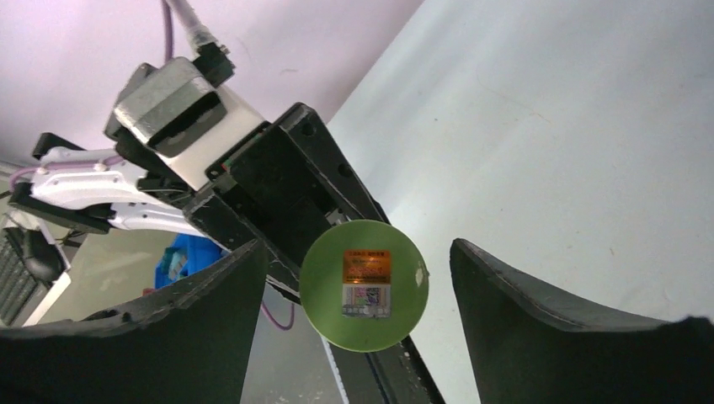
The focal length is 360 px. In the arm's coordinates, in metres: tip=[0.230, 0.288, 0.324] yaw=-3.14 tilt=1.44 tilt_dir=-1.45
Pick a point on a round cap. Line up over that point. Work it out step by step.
Round cap: pixel (364, 282)
Where the gripper would land: (358, 245)
Gap right in the picture ≈ 0.006 m
Gap up in the picture ≈ -0.018 m
Picture right, in the arm's axes = (cos(yaw), sin(yaw)) = (cos(-3.14), sin(-3.14)) = (-1.000, -0.002)
Picture up, in the arm's axes = (-sin(yaw), cos(yaw)) = (0.002, -1.000)
Move = gap right × picture right + gap up × picture up = 0.006 × (-1.000, -0.002) + (-0.018) × (0.002, -1.000) = (-0.006, 0.018) m
Target = tip + move = (0.230, 0.288) + (-0.006, 0.018) = (0.224, 0.306) m
Distance to move = √((-0.006)² + 0.018²) = 0.019 m
Lined up before moving (within 0.02 m)? 0.019 < 0.02, so yes
